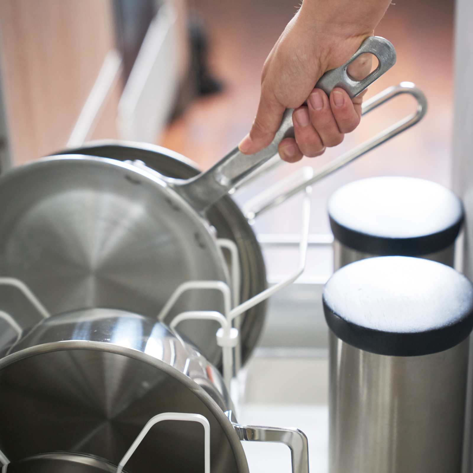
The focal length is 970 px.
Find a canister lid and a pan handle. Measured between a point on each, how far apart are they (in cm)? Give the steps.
Canister lid: at (395, 216), depth ≈ 79.8 cm
Pan handle: at (250, 163), depth ≈ 73.5 cm
Difference across the image ≈ 12.6 cm
Depth difference = 79.8 - 73.5 = 6.3 cm
Distance = √(difference across the image² + depth difference²) = √(12.6² + 6.3²) = 14.1 cm
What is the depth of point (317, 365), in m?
0.97
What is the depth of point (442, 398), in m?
0.67
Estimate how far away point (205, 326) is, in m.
0.80
